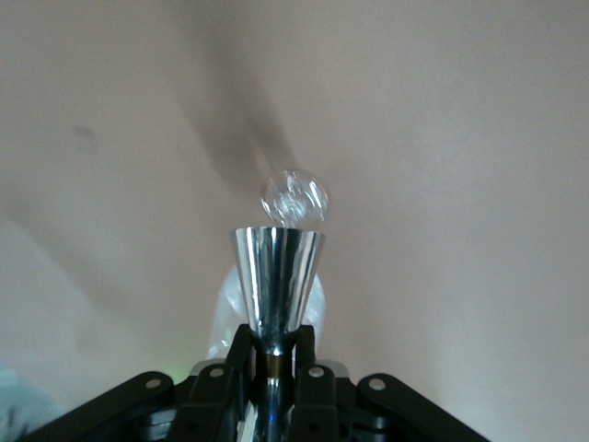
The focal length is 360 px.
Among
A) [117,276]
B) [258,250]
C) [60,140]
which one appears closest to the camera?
[258,250]

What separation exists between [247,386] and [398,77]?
0.26m

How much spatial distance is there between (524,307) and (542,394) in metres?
0.20

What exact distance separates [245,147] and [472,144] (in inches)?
8.15

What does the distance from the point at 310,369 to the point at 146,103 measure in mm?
300

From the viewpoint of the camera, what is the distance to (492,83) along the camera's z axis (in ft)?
0.93

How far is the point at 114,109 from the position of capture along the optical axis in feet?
1.10

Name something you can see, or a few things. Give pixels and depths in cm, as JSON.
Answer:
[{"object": "silvery jigger", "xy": [275, 282], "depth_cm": 13.5}]

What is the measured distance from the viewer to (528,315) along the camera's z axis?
0.43 m

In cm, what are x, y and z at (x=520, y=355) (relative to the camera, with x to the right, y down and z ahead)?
(29.8, 17.5, 47.3)

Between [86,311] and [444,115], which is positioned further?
[86,311]

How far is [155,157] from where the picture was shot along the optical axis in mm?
361

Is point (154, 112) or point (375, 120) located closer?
point (375, 120)

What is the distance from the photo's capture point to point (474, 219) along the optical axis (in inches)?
14.10

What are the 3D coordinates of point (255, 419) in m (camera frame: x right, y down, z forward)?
(-0.016, 0.076, 0.138)

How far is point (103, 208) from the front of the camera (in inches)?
16.08

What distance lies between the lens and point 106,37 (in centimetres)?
29.8

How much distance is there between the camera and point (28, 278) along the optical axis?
500 millimetres
